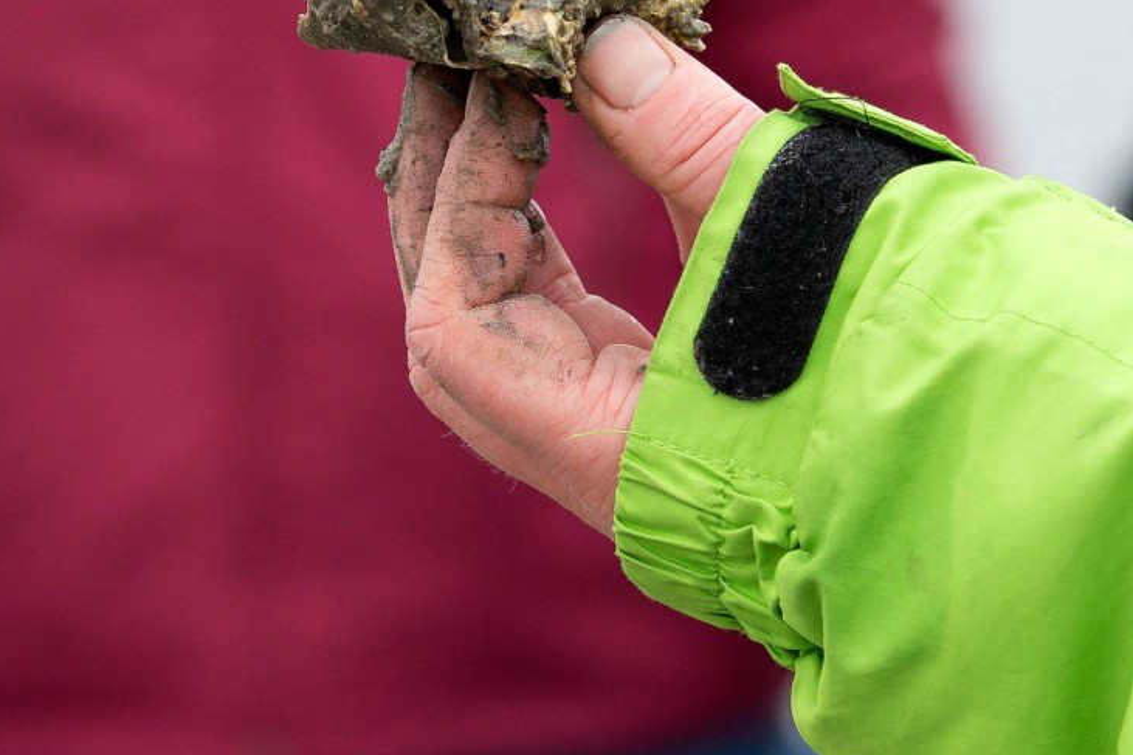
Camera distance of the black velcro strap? Somewhere near 69.5 centimeters.
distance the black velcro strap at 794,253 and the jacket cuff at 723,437 Approximately 4.1 centimeters.
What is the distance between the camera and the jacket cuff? About 69.4 centimeters from the camera.
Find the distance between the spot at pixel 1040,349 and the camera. 67.4 centimeters.
